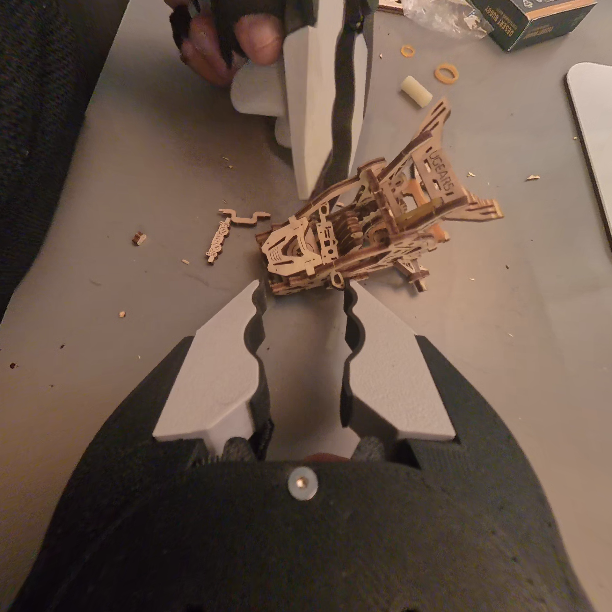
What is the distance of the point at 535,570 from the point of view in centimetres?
4.2

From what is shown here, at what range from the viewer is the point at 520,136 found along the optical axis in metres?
0.22

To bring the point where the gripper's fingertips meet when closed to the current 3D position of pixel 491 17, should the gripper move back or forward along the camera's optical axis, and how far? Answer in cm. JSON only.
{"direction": "forward", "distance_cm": 8.6}

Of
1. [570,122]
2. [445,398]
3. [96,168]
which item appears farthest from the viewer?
[570,122]

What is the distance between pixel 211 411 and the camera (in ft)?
0.22

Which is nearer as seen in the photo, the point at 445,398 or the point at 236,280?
the point at 445,398

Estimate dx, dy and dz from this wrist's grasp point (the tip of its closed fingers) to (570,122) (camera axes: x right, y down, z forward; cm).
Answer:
(23.2, -14.6, 7.3)

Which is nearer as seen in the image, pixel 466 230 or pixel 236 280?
pixel 236 280

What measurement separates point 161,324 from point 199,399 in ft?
0.31

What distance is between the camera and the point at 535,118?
22.3cm

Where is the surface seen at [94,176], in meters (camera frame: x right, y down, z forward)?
(-0.138, -0.084, 0.168)

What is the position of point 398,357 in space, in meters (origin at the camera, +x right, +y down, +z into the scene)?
(0.030, 0.017, 0.083)

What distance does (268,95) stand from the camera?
5.18 inches

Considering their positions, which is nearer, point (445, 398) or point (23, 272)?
point (445, 398)

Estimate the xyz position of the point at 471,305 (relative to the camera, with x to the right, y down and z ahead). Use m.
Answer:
(0.109, 0.000, 0.169)

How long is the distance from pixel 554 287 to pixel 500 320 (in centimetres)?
5.2

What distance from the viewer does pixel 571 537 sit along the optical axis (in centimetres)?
13.6

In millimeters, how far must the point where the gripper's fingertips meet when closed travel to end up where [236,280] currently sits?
44

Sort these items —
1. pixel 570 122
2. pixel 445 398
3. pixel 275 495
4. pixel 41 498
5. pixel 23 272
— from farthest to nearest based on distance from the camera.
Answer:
pixel 570 122 > pixel 23 272 > pixel 41 498 > pixel 445 398 > pixel 275 495

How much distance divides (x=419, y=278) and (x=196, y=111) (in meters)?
0.20

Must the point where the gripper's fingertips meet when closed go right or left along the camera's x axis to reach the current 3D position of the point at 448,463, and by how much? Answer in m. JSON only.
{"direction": "right", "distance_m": 0.031}

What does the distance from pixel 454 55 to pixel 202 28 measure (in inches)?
8.90

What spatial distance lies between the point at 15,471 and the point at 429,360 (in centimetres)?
19.1

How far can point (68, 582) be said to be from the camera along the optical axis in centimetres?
3.8

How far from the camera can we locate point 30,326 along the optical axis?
0.14 meters

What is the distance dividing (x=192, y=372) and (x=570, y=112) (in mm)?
366

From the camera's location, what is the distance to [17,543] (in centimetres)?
11.4
